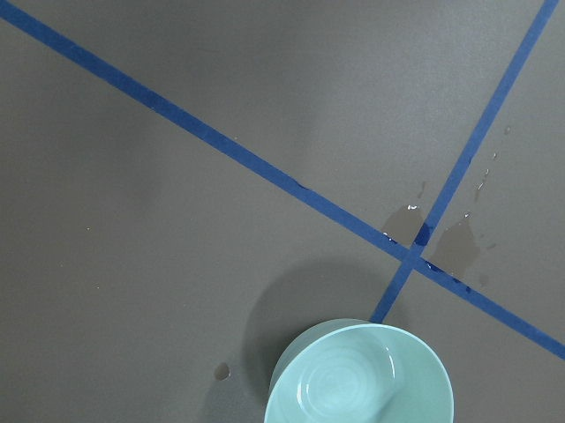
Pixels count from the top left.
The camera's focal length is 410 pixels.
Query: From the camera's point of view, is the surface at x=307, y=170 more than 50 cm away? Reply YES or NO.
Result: NO
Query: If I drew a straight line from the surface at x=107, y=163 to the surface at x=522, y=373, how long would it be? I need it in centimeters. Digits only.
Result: 33.5
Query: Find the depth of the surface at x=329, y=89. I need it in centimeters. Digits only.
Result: 27.1
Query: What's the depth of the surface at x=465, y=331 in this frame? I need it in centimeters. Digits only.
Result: 30.2
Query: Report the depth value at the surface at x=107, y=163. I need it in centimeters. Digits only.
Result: 25.0
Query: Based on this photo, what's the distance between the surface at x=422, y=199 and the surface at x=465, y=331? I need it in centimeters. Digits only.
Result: 10.5
